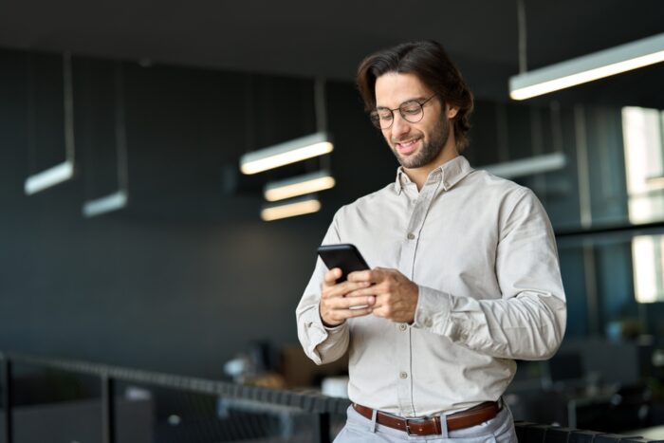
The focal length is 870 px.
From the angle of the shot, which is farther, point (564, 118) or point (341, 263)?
point (564, 118)

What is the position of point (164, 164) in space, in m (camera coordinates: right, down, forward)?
(-1.86, -0.63, 9.69)

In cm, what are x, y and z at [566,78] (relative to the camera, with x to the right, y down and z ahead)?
(111, -68, 411)

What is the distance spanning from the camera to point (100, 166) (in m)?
9.23

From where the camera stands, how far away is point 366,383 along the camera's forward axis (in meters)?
1.34

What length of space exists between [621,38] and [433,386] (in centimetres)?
485

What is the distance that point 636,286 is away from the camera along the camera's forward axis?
10492mm

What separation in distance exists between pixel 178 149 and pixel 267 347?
2.58 m

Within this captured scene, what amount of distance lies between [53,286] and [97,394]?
1.17 m

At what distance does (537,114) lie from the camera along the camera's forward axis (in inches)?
459

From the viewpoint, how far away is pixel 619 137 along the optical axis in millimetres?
9484

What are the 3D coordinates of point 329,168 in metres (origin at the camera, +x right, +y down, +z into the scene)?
(-0.03, -0.68, 11.07)

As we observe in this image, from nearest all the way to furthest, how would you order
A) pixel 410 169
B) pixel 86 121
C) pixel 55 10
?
pixel 410 169, pixel 55 10, pixel 86 121

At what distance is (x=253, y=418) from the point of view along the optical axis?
25.7 feet

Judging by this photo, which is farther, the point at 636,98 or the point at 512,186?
the point at 636,98

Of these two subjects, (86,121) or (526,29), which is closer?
(526,29)

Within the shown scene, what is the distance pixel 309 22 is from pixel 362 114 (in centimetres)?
617

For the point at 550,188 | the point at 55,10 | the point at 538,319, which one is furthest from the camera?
the point at 550,188

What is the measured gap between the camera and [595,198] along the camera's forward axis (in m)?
10.3

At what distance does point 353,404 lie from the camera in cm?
142

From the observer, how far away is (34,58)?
8.73 meters

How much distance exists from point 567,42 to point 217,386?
4192 millimetres

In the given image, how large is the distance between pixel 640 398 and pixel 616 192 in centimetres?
397
